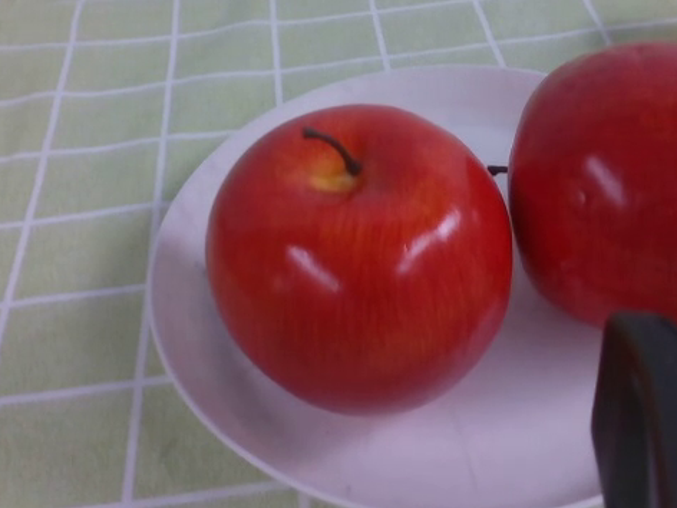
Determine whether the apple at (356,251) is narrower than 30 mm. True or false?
false
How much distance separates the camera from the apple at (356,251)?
About 199 mm.
